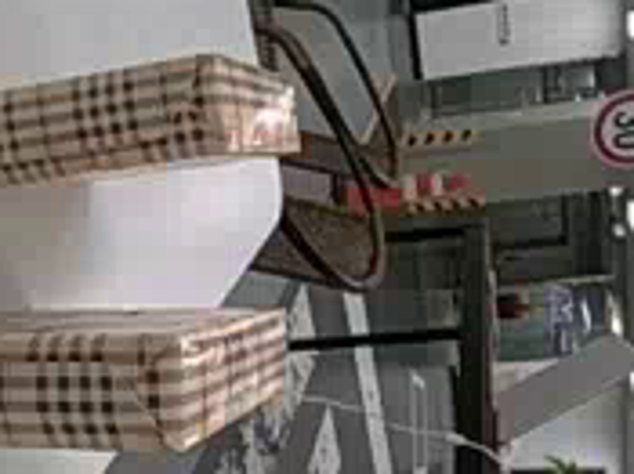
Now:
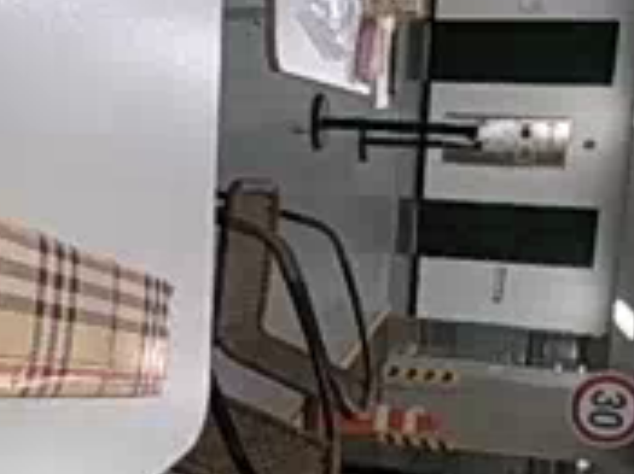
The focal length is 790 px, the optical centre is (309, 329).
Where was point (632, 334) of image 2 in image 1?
out of view
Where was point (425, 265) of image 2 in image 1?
[422, 22]
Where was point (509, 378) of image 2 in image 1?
[527, 120]
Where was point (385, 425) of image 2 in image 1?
[414, 193]
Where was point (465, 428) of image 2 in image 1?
[492, 181]
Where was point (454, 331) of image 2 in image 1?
[465, 84]
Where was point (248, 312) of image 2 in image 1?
hidden
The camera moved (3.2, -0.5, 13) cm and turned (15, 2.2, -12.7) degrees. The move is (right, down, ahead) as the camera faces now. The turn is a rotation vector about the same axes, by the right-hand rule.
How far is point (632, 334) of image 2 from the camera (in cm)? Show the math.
In image 1: out of view, so can't triangulate
Depth: about 872.2 cm
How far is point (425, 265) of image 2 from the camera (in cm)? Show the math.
In image 1: (422, 22)
Lens distortion: small
With the camera's turn undone = (422, 22) rotated by (-15, -2.2, 12.7) degrees = (424, 269)
Disparity in y = 269 - 265 = 4 px, too small to triangulate
Depth: about 1075.2 cm
